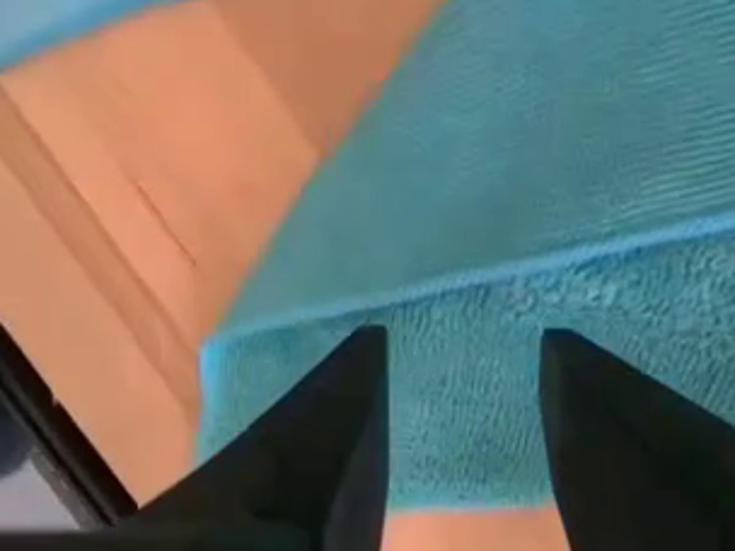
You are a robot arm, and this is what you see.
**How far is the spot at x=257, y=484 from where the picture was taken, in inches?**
Close to 2.5 in.

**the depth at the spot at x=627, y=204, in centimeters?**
17.8 cm from the camera.

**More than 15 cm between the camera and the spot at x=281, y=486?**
No

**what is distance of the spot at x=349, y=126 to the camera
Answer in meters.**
About 0.209 m.

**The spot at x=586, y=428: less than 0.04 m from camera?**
No

